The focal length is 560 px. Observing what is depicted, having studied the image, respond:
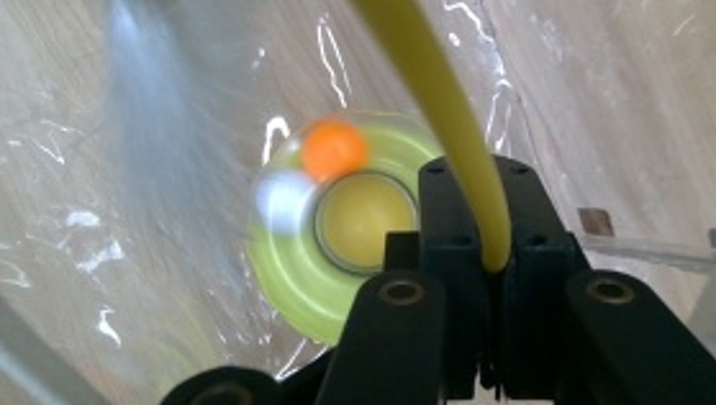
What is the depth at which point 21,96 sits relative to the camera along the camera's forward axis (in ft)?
1.002

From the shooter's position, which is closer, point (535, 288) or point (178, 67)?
point (535, 288)

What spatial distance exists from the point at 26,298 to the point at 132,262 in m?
0.052

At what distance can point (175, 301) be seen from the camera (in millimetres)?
314

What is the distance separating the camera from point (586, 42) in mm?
332

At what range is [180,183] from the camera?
1.027ft

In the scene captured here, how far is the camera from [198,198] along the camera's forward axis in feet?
1.030

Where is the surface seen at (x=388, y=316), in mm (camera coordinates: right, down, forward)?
(4, 14, 69)

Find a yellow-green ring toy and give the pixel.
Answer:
[327,265]

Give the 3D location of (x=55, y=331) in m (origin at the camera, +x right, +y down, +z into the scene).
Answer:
(-0.152, 0.065, 0.310)

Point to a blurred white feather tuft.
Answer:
(155, 96)

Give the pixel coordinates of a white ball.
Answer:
(281,203)

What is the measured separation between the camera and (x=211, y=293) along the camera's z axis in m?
0.316

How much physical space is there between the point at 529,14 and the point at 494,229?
0.291 metres

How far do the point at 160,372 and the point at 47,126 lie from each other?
14.1 centimetres

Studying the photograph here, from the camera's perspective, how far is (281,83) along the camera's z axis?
31.6cm

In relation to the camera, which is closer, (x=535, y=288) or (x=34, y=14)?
(x=535, y=288)

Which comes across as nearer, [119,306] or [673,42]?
[119,306]

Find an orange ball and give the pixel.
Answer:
(334, 149)

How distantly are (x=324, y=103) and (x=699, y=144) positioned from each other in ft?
0.804

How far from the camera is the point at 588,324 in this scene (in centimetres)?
6.5
